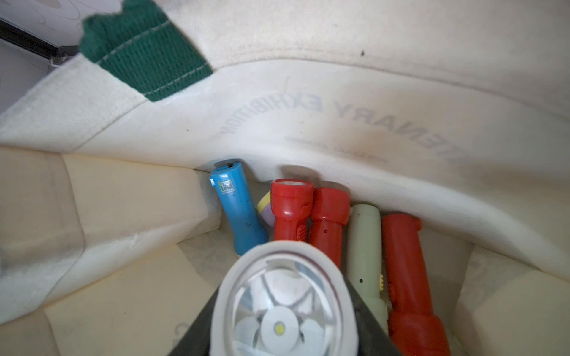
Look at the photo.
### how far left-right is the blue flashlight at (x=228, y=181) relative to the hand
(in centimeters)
6 centimeters left

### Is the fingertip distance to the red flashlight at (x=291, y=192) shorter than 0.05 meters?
No

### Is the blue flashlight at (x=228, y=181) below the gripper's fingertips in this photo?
No

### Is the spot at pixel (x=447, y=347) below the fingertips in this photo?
Yes

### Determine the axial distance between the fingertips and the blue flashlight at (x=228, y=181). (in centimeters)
13 centimeters

